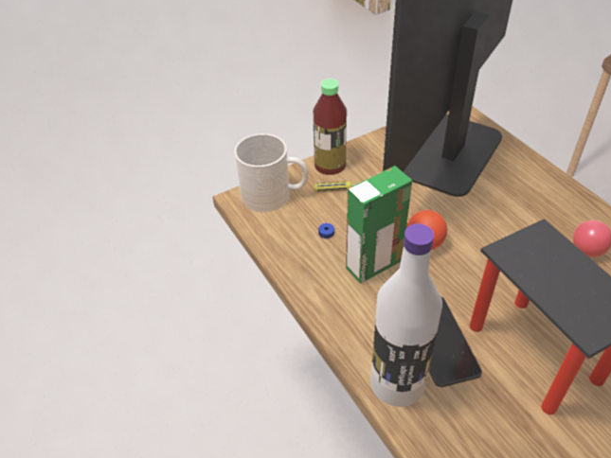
Question: Camera distance of the monitor at pixel (x=441, y=84)?
Answer: The monitor at pixel (x=441, y=84) sits about 39.5 inches away.

Question: Between the screwdriver at pixel (x=332, y=186) and the ball at pixel (x=593, y=237), how far is it?
Answer: My estimate is 17.4 inches.

Question: How far back from the lens is the screwdriver at pixel (x=332, y=186)?
Answer: Approximately 44.2 inches.

Question: quick q: the gear at pixel (x=326, y=231) under 90 inches from the cam? Answer yes or no.
Answer: yes

Question: Is it the case that the ball at pixel (x=593, y=237) lies farther from the camera than the spot at pixel (x=249, y=74)? Answer yes or no.
Answer: no

Question: Out of the spot at pixel (x=12, y=290) and the spot at pixel (x=567, y=226), which is closer in?
Answer: The spot at pixel (x=567, y=226) is the nearer one.

Question: How far apart, point to point, are the gear at pixel (x=326, y=231) and the monitor at pixel (x=441, y=84)?
Answer: The distance is about 12.1 inches.

